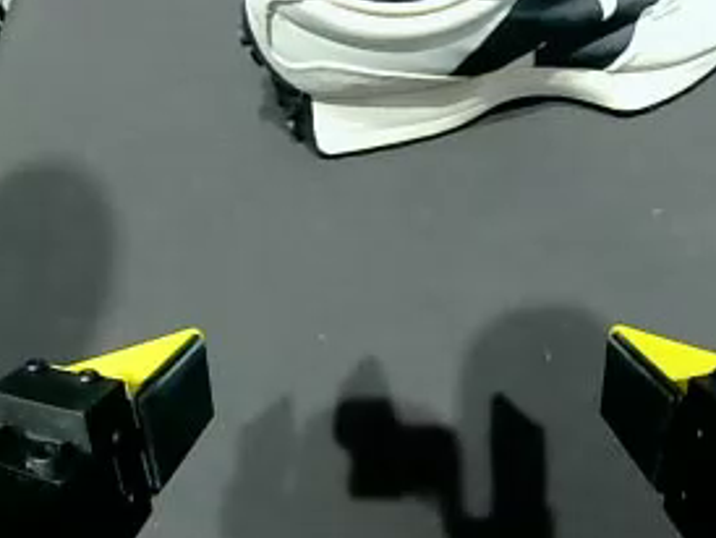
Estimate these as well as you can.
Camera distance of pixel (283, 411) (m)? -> The z-distance from the camera to pixel (283, 411) is 0.241 m.
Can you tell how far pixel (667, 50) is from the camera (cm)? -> Pixel (667, 50) appears at a camera distance of 21.7 cm.
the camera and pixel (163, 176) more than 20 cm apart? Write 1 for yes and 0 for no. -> 1
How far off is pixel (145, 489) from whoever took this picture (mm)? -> The estimated depth of pixel (145, 489) from the camera is 88 mm.
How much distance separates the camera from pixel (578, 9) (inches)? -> Relative to the camera, pixel (578, 9) sits at a depth of 7.6 in.
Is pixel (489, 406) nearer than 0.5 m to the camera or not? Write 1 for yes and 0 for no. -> 1
